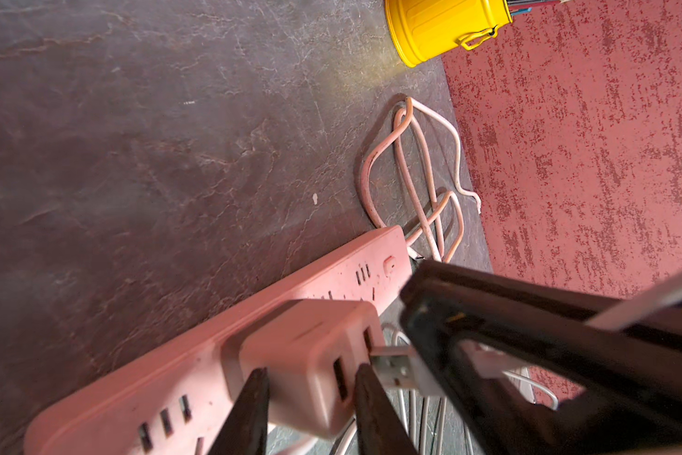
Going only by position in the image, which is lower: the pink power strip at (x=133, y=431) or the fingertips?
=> the pink power strip at (x=133, y=431)
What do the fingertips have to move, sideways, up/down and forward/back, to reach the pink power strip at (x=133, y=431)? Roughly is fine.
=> left: 5 centimeters, down: 1 centimeter, back: 1 centimeter
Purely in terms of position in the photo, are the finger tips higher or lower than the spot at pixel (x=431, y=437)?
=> higher
